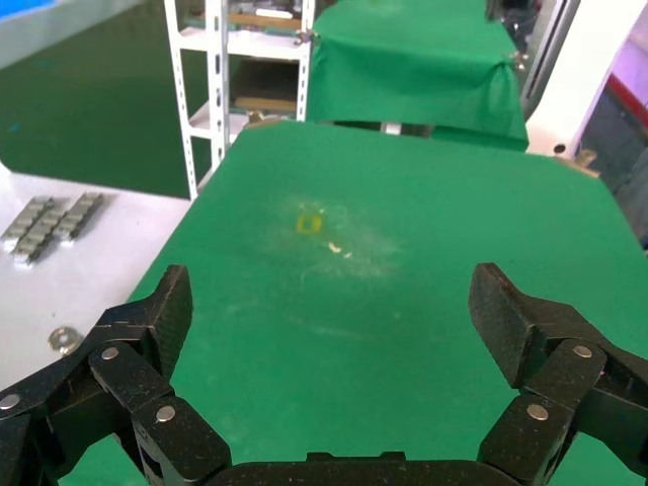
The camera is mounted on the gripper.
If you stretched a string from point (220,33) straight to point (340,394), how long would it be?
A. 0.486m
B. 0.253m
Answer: A
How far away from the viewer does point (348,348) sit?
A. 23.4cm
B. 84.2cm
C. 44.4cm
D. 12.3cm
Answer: C
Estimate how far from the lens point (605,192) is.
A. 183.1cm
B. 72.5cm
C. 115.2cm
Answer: B
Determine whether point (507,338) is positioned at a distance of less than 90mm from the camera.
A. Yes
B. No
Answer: B
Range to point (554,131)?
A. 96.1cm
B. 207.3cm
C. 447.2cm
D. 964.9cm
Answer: B
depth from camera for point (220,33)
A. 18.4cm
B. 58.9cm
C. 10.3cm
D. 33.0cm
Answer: B
